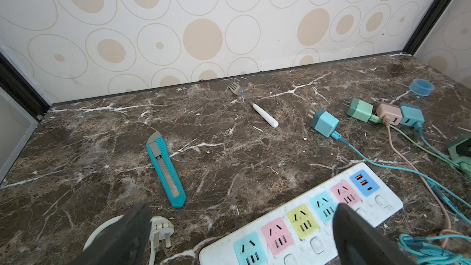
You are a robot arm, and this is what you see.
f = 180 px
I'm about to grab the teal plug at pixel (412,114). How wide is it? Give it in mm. About 44mm.
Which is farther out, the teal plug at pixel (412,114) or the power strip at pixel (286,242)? The teal plug.
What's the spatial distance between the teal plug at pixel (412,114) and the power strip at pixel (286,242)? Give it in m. About 0.399m.
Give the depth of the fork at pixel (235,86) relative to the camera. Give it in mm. About 491mm.
